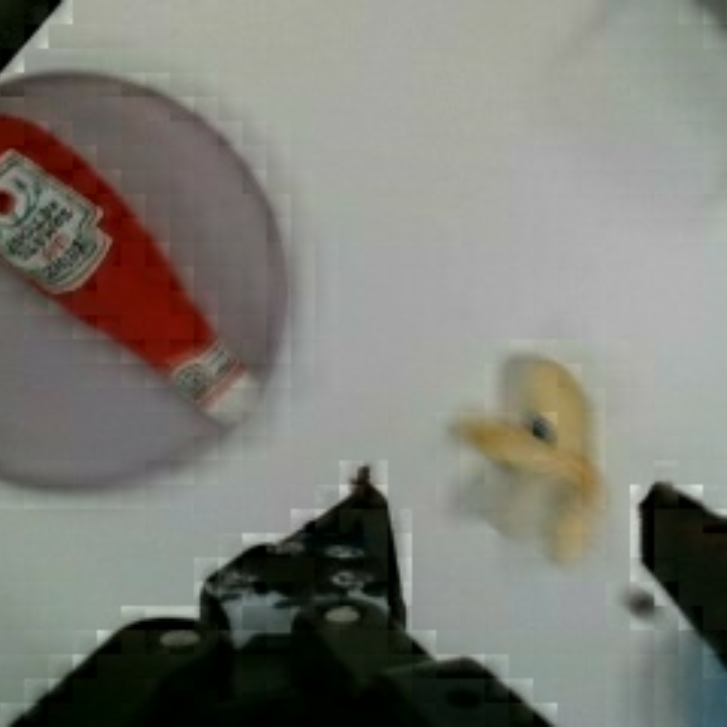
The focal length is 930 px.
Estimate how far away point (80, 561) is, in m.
0.561
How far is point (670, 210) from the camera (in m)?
0.572
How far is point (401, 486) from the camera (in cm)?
56.8
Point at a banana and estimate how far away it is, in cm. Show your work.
Position in the image: (537, 461)
Edges: (507, 389), (589, 548)
Size in the image = sqrt((589 - 507)^2 + (548 - 389)^2) = 179 px
Real size: about 10.9 cm
Depth = focal length * real size / size in the image = 930 * 10.9 / 179 = 56.6 cm
